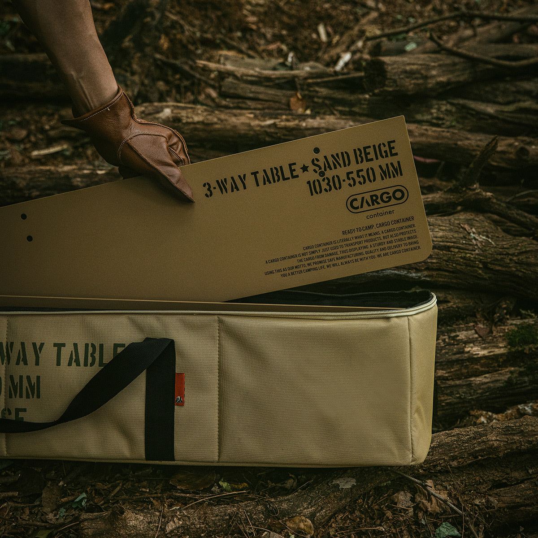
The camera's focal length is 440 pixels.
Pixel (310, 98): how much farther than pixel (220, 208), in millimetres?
around 348 millimetres

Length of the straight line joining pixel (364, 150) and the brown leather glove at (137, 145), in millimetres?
around 298 millimetres

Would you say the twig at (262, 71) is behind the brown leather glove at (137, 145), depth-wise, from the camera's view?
yes

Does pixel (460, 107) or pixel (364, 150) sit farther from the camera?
pixel (460, 107)

